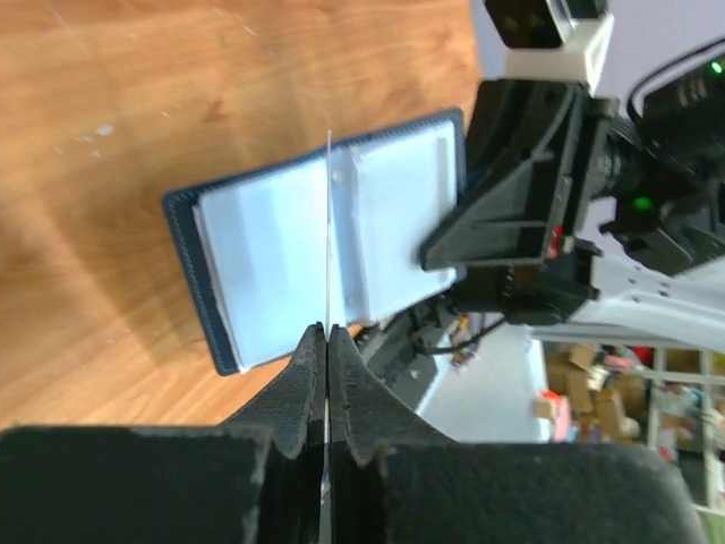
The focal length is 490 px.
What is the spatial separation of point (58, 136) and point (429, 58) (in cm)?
43.8

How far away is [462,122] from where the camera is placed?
25.3cm

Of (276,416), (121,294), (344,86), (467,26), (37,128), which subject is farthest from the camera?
(467,26)

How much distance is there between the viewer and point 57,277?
0.213m

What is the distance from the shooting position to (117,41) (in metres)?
0.239

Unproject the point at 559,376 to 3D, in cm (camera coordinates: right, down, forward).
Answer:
(161.4, 86.6, 412.4)

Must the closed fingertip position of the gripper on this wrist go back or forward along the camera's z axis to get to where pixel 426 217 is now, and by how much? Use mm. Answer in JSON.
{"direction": "forward", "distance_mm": 110}

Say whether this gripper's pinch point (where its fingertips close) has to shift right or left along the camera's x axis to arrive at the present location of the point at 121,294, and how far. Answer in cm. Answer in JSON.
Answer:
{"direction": "left", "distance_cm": 11.1}

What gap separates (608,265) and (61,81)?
46.7 centimetres

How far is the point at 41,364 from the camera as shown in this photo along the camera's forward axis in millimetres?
207

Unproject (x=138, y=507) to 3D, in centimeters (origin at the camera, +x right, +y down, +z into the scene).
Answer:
(-1.4, 1.5, 3.0)

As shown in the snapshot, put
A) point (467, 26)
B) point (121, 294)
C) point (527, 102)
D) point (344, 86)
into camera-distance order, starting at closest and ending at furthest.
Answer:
point (121, 294) → point (527, 102) → point (344, 86) → point (467, 26)

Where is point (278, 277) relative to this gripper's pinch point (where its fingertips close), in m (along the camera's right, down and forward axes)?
(-0.028, -0.017, 0.074)

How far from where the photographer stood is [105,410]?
23.2 cm

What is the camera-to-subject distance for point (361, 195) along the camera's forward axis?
230 millimetres

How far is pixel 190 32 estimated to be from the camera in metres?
0.278

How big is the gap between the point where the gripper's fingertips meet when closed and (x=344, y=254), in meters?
0.097

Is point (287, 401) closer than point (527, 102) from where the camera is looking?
Yes

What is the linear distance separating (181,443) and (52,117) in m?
0.235

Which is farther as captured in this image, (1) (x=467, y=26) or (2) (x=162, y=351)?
(1) (x=467, y=26)

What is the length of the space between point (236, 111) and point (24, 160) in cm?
13.5

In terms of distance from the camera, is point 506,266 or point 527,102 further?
point 506,266

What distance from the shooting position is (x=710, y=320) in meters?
0.469

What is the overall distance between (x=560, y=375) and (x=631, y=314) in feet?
13.020

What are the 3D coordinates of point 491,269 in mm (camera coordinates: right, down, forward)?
(134, -3, 526)

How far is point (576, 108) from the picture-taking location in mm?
264

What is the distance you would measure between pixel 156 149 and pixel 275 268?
103 millimetres
